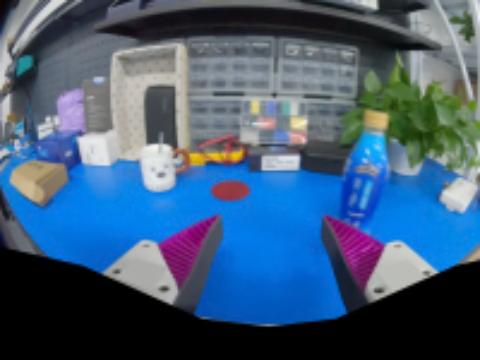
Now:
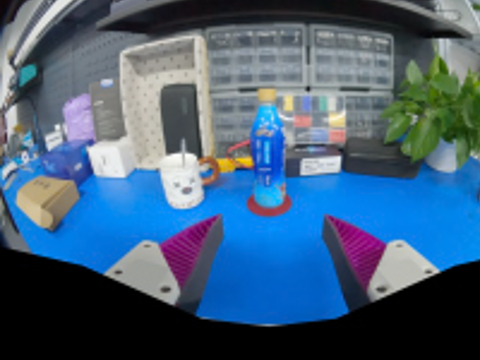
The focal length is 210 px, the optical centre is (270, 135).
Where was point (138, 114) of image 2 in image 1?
[124, 110]
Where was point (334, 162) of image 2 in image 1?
[293, 160]
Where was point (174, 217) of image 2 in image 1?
[150, 200]
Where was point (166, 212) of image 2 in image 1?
[143, 196]
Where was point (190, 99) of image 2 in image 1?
[170, 99]
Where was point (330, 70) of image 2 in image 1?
[295, 79]
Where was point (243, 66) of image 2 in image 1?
[218, 72]
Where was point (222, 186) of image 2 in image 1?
[192, 175]
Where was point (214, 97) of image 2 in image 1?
[191, 99]
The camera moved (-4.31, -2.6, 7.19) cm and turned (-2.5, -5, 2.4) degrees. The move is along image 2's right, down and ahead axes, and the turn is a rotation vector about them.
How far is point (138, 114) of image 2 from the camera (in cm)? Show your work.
Same point in image 1: (124, 110)
Lens distortion: too large to triangulate
Estimated depth ≈ 54.6 cm
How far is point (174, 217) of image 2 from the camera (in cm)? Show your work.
Same point in image 1: (150, 200)
Lens distortion: too large to triangulate
Estimated depth ≈ 35.3 cm
